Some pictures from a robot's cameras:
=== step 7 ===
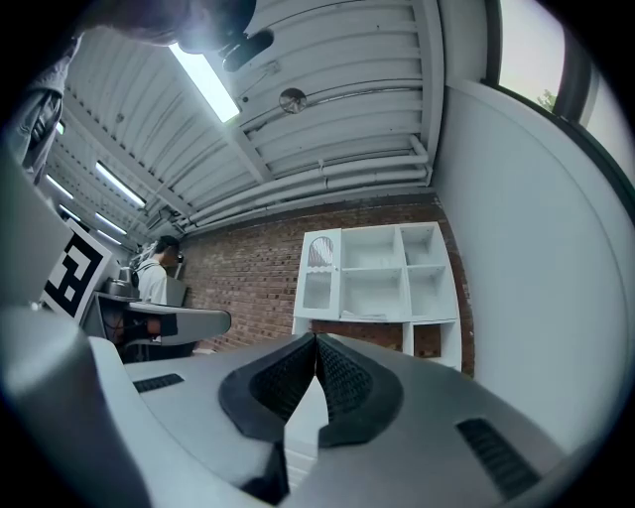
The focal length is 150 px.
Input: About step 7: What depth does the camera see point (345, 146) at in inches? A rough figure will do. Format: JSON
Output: {"answer_in": 53}
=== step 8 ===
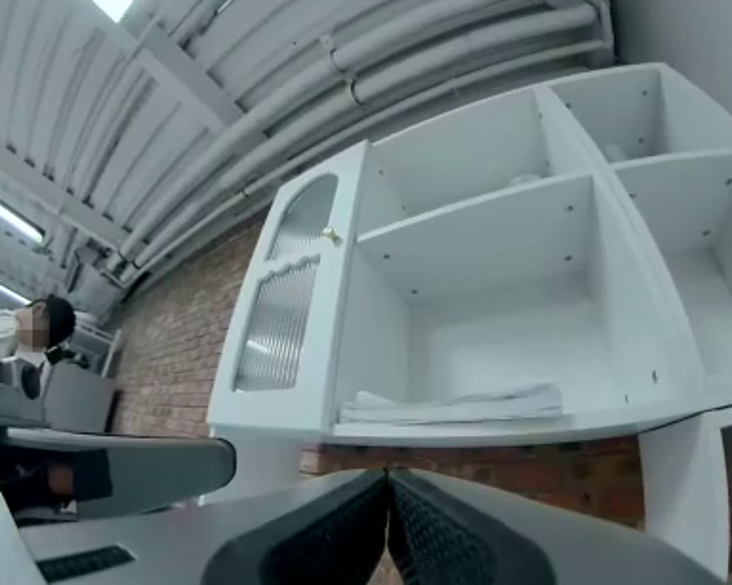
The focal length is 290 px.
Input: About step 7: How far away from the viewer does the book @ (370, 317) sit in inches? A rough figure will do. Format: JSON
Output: {"answer_in": 30}
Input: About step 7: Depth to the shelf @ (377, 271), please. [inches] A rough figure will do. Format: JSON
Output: {"answer_in": 36}
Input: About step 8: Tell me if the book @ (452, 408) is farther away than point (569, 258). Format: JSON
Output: {"answer": false}
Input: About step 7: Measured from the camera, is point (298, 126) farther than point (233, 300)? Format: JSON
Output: {"answer": false}
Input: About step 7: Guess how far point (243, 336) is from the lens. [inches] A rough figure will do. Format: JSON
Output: {"answer_in": 51}
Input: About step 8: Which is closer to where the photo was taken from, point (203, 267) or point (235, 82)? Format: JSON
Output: {"answer": "point (235, 82)"}
